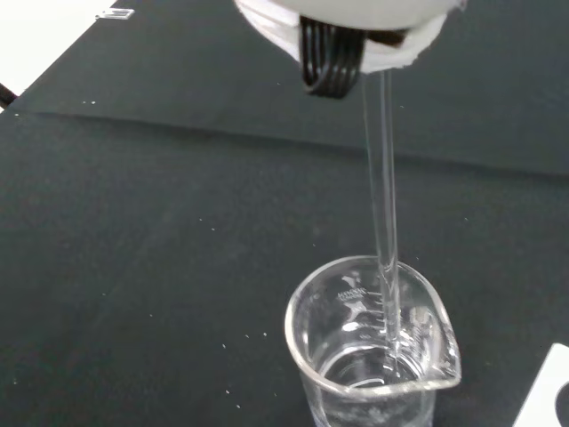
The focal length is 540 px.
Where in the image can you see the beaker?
[374, 342]

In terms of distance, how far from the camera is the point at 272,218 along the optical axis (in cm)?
40.3

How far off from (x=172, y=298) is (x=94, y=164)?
6.76 inches

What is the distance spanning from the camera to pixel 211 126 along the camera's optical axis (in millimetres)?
485

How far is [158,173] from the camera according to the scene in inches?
17.91

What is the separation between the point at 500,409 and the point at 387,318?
8.0 cm

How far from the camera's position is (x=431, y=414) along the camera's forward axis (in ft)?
0.890

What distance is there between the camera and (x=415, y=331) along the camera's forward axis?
26.5 cm

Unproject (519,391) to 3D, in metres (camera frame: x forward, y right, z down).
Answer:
(0.294, 0.125, 0.095)

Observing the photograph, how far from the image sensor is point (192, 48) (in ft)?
1.893

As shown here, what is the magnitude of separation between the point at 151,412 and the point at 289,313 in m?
0.136

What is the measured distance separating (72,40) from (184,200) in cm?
32.4

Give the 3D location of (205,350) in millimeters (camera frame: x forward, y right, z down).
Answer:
(340, -51, 85)

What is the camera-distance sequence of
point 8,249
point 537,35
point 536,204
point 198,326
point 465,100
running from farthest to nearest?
point 537,35 → point 465,100 → point 8,249 → point 536,204 → point 198,326

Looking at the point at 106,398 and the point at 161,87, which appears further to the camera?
the point at 161,87

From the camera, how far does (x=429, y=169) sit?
411 mm

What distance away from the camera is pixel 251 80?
523mm

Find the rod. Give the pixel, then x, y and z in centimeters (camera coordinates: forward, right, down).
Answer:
(383, 205), at (39.3, 7.0, -0.7)

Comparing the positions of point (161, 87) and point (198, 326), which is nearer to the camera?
point (198, 326)
